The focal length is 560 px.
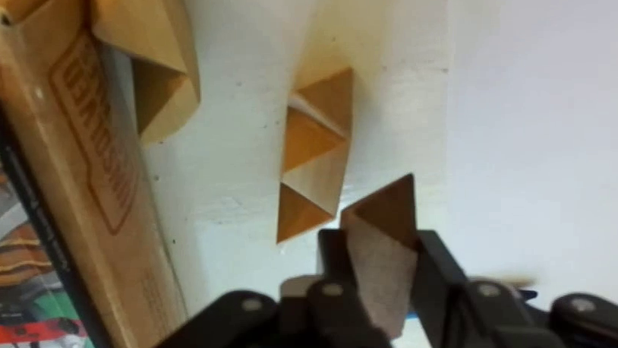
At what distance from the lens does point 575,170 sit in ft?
0.71

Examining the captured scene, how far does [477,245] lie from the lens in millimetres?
237

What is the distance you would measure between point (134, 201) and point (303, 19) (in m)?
0.08

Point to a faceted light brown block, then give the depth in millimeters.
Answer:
(140, 23), 153 millimeters

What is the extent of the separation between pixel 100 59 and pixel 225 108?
0.148 feet

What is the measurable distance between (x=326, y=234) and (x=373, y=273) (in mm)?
19

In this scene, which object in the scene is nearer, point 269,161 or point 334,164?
point 334,164

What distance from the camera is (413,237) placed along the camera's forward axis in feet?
0.53

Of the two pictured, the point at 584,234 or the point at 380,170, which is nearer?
the point at 380,170

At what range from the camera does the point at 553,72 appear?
7.60 inches

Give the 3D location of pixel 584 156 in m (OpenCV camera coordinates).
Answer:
(0.101, -0.006, 0.213)

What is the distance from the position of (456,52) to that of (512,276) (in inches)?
4.45

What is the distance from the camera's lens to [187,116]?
0.17 m

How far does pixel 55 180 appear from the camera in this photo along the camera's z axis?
14.6 cm

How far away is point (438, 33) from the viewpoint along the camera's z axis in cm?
18.3

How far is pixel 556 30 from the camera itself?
18.5cm

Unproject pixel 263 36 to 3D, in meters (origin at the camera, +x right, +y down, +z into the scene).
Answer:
(-0.015, -0.044, 0.181)

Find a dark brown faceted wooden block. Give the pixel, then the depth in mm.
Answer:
(384, 267), 163 mm

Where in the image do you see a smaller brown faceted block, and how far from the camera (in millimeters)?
[316, 152], 184 millimeters

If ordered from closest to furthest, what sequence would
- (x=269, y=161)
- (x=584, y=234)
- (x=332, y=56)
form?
(x=332, y=56) → (x=269, y=161) → (x=584, y=234)
